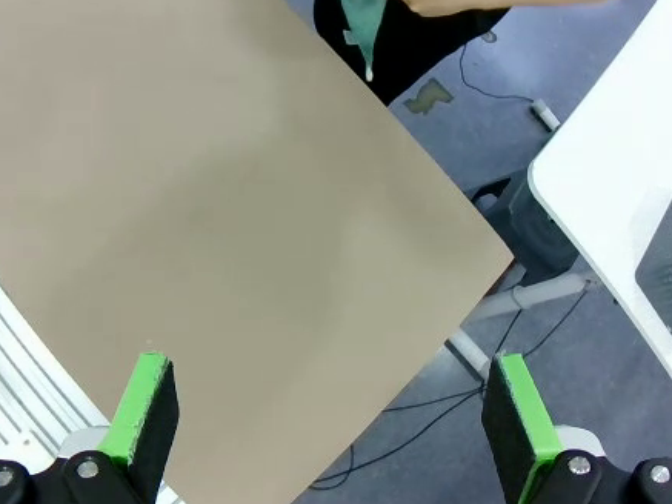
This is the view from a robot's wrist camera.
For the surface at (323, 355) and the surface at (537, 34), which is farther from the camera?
The surface at (537, 34).

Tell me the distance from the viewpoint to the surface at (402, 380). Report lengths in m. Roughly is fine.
Around 0.75 m.

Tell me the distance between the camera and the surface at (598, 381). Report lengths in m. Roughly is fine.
Around 1.96 m.

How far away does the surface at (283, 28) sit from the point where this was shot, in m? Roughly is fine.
Around 0.83 m.

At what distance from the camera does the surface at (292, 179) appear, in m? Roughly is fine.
Around 0.77 m.

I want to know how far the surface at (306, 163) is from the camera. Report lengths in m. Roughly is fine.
Around 0.78 m.

